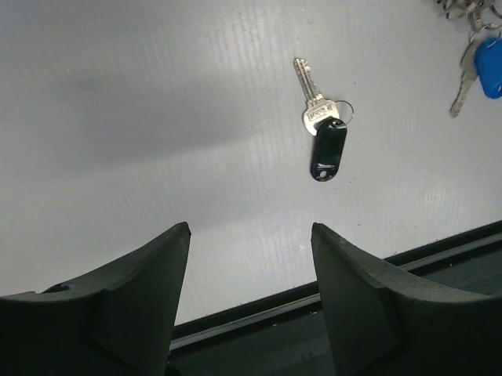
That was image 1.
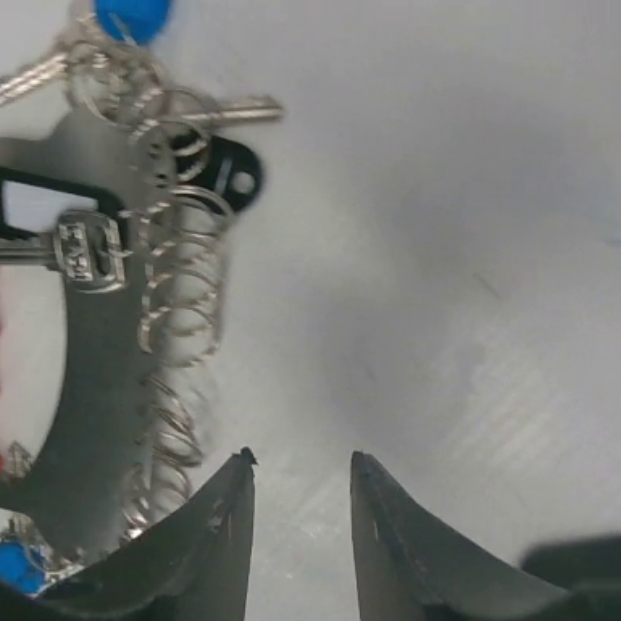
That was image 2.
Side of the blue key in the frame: left.
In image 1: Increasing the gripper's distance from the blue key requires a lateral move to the left.
